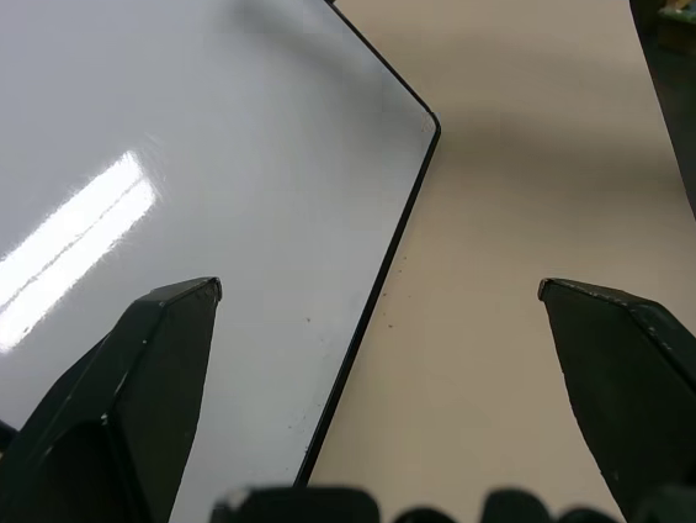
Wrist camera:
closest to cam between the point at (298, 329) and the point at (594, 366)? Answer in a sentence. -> The point at (594, 366) is nearer.
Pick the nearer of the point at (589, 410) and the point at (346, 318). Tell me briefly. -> Closer: the point at (589, 410)
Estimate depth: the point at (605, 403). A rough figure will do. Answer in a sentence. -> The camera is 8 centimetres from the point at (605, 403).
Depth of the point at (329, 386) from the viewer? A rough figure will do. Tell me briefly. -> Estimated at 19 centimetres.
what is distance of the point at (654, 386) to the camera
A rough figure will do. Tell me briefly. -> Maybe 7 centimetres.
